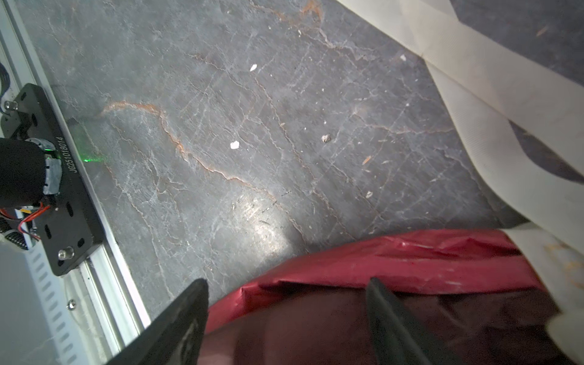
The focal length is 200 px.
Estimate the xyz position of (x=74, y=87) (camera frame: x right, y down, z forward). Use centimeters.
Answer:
(-23.3, -8.9, 22.4)

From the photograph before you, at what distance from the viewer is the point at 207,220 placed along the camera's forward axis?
17.1 cm

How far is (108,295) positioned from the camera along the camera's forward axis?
19.8 cm

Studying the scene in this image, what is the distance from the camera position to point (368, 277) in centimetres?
9.8

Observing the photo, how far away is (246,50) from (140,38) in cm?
11.8

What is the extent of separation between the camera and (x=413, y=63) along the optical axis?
132 millimetres

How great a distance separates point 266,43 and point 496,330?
201 millimetres

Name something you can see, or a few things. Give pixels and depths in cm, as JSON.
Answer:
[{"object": "black mounting plate", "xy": [63, 189], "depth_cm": 20.6}, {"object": "red wrapping paper", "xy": [394, 262], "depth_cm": 9.7}, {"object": "cream ribbon", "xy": [505, 94], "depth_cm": 11.8}, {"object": "grey table", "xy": [252, 126], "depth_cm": 16.3}]

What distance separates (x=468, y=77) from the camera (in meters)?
0.124

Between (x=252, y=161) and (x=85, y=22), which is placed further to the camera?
(x=85, y=22)

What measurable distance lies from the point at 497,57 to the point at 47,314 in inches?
17.33

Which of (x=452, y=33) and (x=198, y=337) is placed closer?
(x=198, y=337)

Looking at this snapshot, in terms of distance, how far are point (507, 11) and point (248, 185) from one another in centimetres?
19.1

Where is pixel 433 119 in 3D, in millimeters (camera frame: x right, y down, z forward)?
(91, -32, 128)

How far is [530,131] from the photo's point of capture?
11.5 cm

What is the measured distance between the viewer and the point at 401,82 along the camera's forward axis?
134 mm

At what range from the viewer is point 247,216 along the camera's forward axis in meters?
0.161
